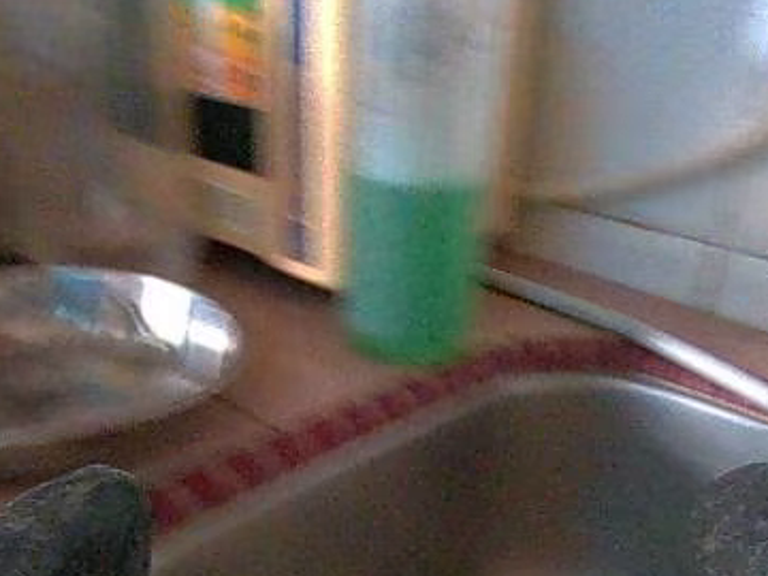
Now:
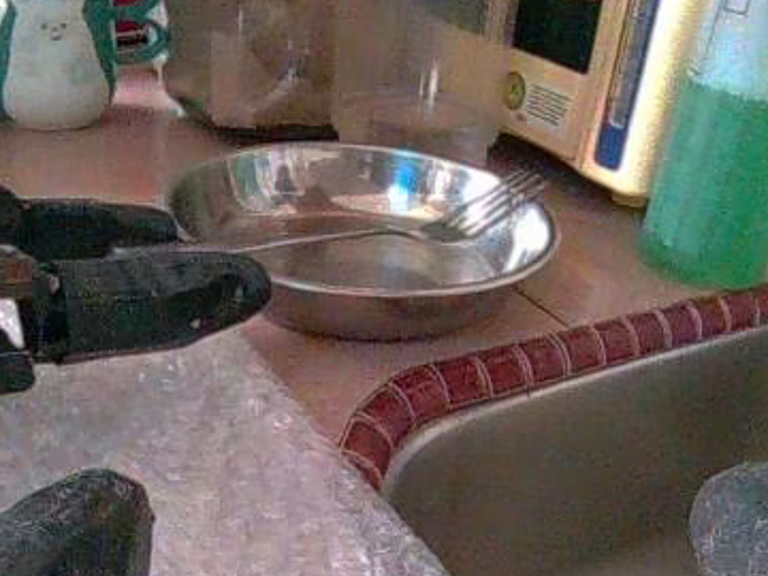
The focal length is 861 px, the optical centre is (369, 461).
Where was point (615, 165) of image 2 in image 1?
[308, 259]
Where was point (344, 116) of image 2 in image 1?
[30, 241]
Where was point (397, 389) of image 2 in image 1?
hidden
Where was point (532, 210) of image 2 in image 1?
[225, 315]
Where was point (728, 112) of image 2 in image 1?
[393, 201]
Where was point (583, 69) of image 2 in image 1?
[261, 172]
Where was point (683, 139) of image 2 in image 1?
[360, 230]
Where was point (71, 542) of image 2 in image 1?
on the gripper
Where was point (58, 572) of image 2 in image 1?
on the gripper
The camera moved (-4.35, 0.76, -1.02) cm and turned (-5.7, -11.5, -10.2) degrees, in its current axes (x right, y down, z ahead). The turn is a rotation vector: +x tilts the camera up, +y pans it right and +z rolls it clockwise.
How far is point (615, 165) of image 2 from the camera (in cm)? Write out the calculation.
In image 1: (308, 259)
Lens distortion: small
With the camera's turn undone = (308, 259) rotated by (5.7, 11.5, 10.2) degrees = (528, 171)
Shift in x = 528 − 615 = -87 px
Pixels from centre = 528 − 369 = 159 px
Depth = (focal length × move right − pixels from centre × move ahead) ÷ shift = (861 × (-4.35) − 159 × (-1.02)) ÷ (-87) = (-3745.35 − (-162.18)) ÷ (-87) = -3583.17 ÷ (-87) = 41.2 cm
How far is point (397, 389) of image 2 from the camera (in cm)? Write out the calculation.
In image 1: hidden, so can't triangulate
Depth by eye ≈ 30.3 cm
